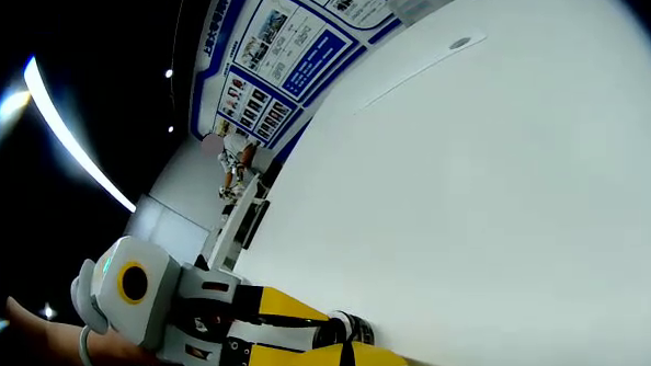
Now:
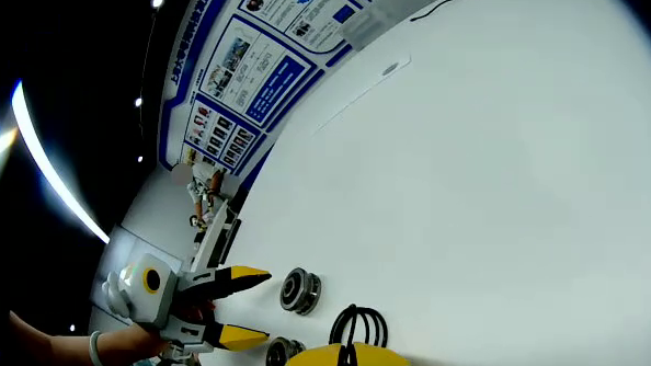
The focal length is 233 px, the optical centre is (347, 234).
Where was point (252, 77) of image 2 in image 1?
[290, 50]
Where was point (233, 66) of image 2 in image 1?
[270, 38]
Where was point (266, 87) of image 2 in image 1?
[305, 60]
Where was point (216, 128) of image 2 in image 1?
[251, 101]
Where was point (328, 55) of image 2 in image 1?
[371, 31]
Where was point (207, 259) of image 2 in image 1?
[235, 231]
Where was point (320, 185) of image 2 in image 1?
[372, 180]
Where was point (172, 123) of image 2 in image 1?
[205, 94]
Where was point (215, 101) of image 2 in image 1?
[250, 73]
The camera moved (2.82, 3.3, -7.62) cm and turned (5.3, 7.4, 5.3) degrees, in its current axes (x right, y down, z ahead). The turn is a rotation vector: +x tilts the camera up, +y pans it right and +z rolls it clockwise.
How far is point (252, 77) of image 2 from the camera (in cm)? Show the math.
Same point in image 1: (290, 50)
Lens distortion: too large to triangulate
Estimated depth: about 192.8 cm
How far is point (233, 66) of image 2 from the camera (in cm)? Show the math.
Same point in image 1: (270, 38)
Lens distortion: too large to triangulate
Estimated depth: about 178.5 cm
